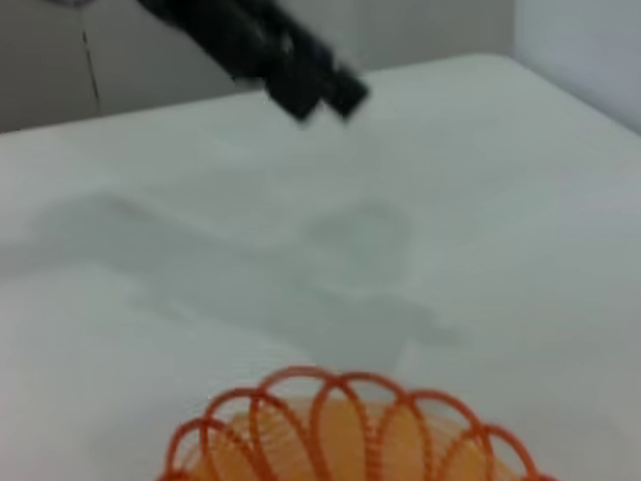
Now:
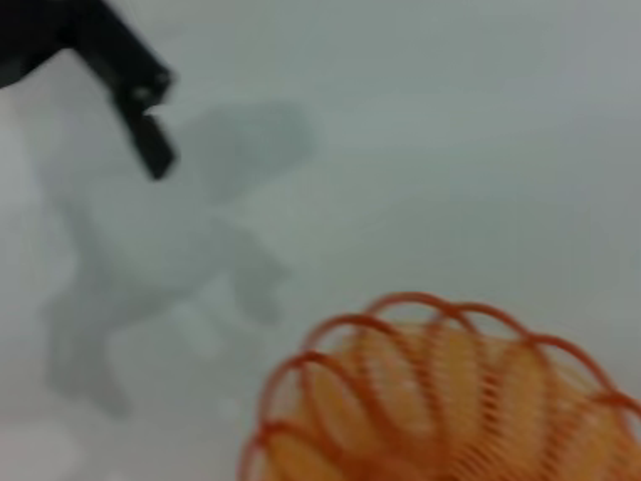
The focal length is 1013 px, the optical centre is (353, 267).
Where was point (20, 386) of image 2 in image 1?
out of view
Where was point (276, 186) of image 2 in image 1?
[171, 337]
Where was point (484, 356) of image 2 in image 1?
[366, 419]
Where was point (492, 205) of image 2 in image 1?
[367, 339]
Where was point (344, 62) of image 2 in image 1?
[230, 246]
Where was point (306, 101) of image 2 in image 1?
[196, 274]
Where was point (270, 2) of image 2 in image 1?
[162, 208]
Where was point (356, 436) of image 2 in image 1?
out of view
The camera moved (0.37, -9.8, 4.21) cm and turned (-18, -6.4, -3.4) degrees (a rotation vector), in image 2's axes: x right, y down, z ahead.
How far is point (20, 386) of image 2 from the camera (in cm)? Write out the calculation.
In image 1: out of view, so can't triangulate
Depth ≈ 41.5 cm
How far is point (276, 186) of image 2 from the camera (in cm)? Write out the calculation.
In image 1: (171, 337)
Lens distortion: small
Corrected for the turn = (171, 337) rotated by (18, 6.4, 3.4) degrees = (289, 7)
Disparity in y = 7 − 186 = -179 px
Pixels from centre = 7 − 267 = -260 px
Depth = (focal length × move down − pixels from centre × move ahead) / disparity = (1013 × (-9.8) − (-260) × 4.21) / (-179) = (-9927.4 − (-1094.6)) / (-179) = -8832.8 / (-179) = 49.3 cm
